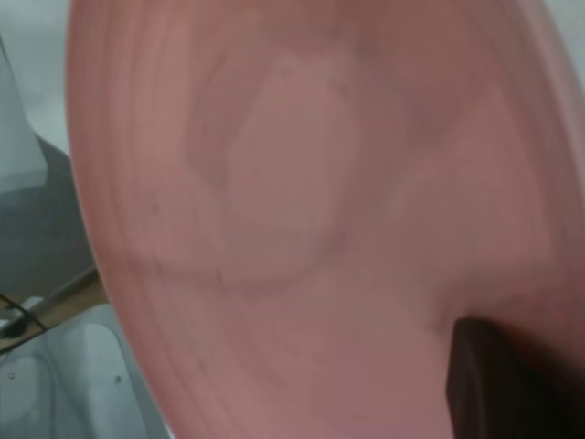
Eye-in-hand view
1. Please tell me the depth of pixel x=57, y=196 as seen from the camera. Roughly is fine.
101 cm
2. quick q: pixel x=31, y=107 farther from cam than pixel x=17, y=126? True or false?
False
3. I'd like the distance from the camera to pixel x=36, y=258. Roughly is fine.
110 cm
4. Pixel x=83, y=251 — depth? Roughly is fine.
121 cm
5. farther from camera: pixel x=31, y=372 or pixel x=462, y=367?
Pixel x=31, y=372
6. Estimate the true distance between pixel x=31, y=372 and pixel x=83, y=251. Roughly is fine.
52 cm
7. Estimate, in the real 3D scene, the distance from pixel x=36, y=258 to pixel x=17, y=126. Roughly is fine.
29 cm
